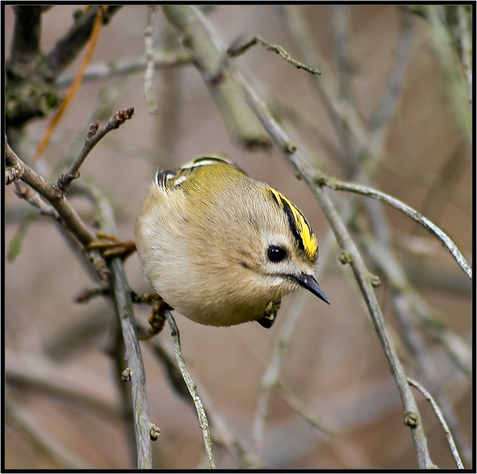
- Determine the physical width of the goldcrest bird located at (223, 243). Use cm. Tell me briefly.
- It's about 4.0 cm across.
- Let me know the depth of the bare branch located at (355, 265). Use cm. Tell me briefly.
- The bare branch located at (355, 265) sits about 18.3 cm away.
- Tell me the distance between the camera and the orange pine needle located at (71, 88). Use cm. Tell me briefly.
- Depth: 23.5 cm.
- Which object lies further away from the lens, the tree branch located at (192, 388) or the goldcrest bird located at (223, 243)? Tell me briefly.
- I'd go with the goldcrest bird.
